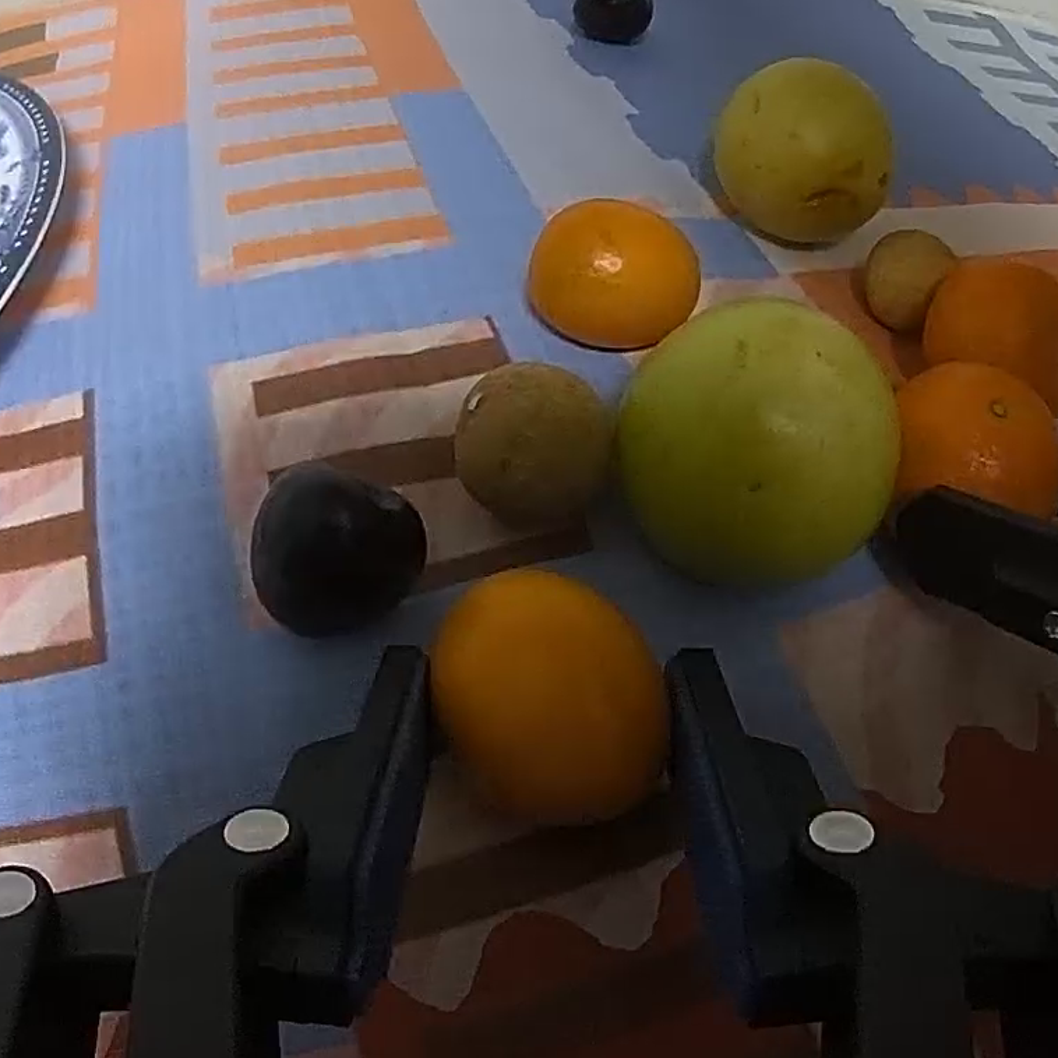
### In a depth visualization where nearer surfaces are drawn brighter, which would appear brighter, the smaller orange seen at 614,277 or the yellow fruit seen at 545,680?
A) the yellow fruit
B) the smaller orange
A

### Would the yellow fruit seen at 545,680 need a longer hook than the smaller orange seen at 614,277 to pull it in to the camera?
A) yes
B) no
B

